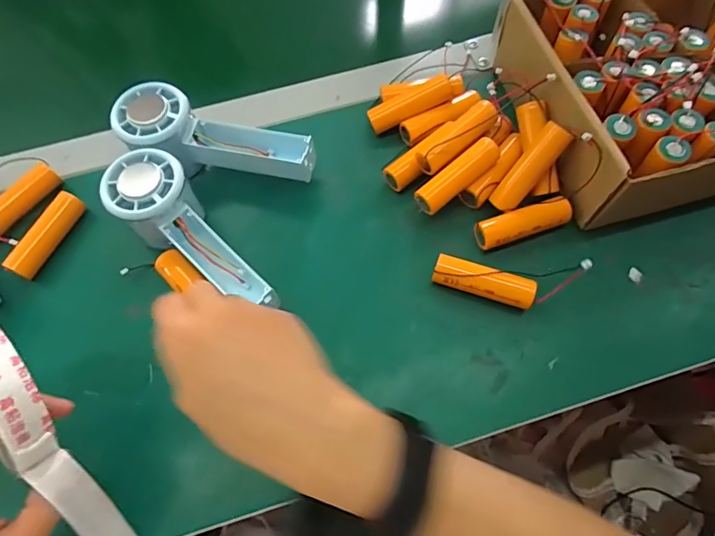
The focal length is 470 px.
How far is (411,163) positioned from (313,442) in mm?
240

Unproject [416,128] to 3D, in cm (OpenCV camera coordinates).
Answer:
(5.0, -11.7, 39.2)

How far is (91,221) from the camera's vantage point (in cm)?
38.4

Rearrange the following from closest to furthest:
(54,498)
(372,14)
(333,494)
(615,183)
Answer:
(333,494) → (54,498) → (615,183) → (372,14)

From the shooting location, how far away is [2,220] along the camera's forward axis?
36.8 centimetres

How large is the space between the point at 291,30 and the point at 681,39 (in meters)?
0.884

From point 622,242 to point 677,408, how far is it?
0.564m

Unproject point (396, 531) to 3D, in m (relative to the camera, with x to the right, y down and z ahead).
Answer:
(0.017, 0.115, 0.204)

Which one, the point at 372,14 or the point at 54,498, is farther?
the point at 372,14

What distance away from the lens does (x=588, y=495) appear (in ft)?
2.418

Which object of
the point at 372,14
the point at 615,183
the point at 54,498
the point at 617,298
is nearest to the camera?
the point at 54,498

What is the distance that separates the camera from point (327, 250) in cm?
36.3

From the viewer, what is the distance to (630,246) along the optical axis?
36.8cm

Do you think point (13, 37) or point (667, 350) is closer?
point (667, 350)

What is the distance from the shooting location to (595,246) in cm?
36.7

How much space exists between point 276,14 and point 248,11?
0.061 metres

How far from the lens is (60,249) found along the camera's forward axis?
1.219 feet

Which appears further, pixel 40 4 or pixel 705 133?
pixel 40 4

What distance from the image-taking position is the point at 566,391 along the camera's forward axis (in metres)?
0.317

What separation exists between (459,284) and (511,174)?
97mm

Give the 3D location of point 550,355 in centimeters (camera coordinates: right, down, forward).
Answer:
(13.5, 6.1, 32.8)

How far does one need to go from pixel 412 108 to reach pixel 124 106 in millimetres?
227

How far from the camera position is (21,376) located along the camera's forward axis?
0.740 ft
